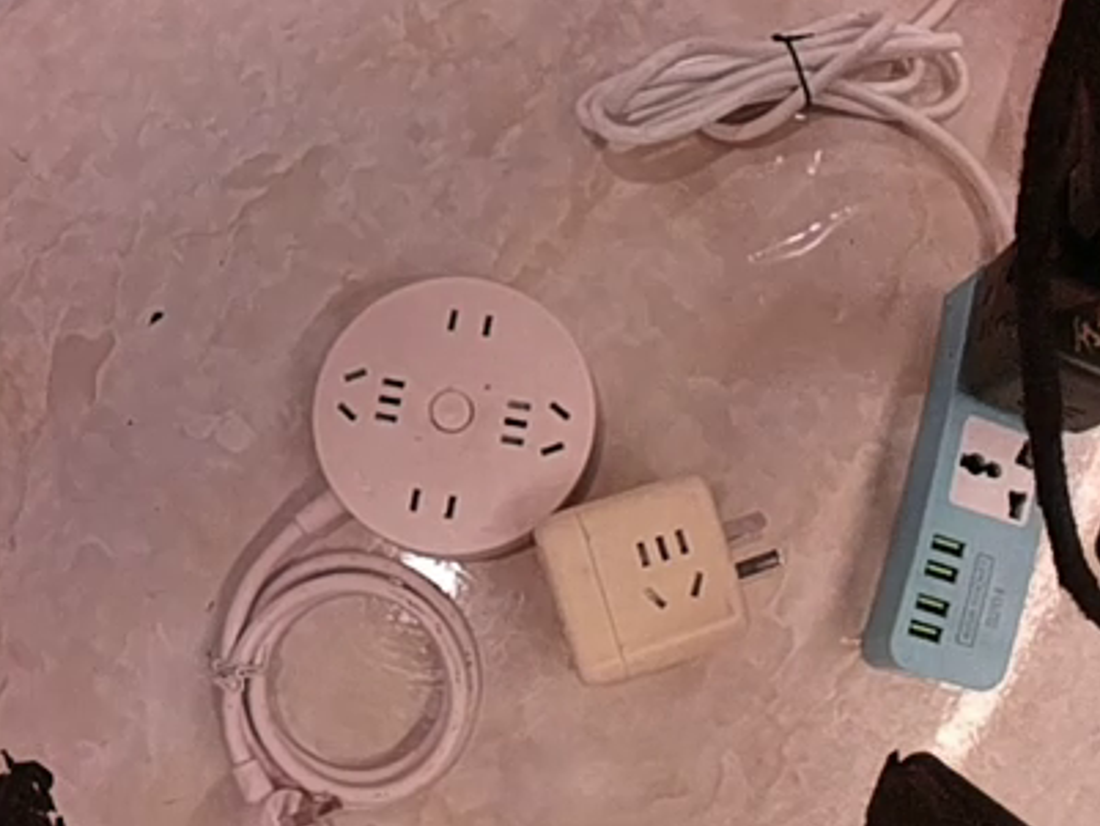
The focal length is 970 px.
The true width of the beige cube adapter seen at (640, 566) is 5.6 cm.
As the crow flies, the teal power strip seen at (945, 624) to the beige cube adapter seen at (640, 566) is 11.7 cm.
The camera is separated from the teal power strip seen at (945, 624) by 29.9 cm.
